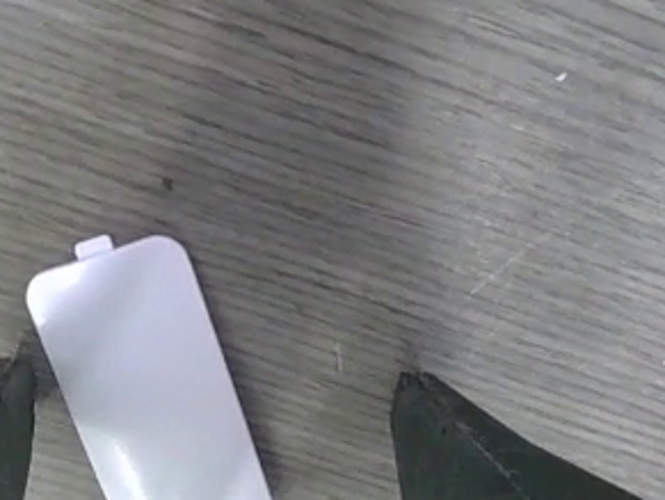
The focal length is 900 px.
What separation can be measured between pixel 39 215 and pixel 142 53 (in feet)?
0.099

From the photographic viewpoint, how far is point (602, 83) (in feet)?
0.455

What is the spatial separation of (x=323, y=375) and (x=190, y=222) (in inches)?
1.35

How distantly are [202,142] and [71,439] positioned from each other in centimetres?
5.7

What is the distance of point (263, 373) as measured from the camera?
14.9 centimetres

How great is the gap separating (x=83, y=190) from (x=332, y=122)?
1.56 inches

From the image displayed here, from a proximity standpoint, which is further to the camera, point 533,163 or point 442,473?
point 533,163

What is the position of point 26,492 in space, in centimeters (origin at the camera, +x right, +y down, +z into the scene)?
(-5.4, 4.3, 15.1)

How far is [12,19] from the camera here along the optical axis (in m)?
0.126

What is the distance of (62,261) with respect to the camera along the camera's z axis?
0.139 meters

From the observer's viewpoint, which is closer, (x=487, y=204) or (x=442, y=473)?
(x=442, y=473)

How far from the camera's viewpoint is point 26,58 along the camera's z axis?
128 mm

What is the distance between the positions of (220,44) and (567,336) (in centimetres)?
7.3

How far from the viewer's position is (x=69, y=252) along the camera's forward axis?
0.138 metres

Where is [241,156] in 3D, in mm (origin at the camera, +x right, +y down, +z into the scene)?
(-14, -14, 136)

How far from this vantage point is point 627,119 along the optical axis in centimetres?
14.1

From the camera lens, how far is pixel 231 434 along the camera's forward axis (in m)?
0.150

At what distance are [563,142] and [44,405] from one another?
0.094m

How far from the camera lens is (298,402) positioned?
0.151m

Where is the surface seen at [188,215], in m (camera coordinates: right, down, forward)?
(-0.023, -0.005, 0.139)

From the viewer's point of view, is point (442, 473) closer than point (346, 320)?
Yes
